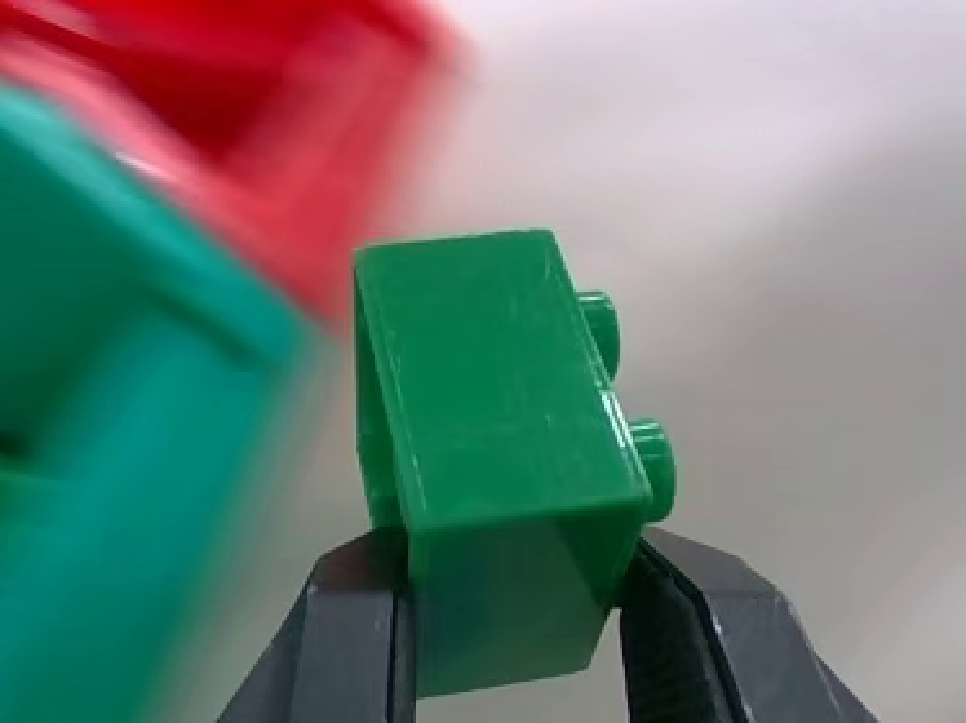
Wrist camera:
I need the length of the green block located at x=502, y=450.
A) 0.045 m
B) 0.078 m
A
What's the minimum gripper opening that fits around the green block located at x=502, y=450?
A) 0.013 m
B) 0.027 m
B
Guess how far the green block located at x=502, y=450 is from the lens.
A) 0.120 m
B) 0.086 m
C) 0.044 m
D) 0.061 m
B
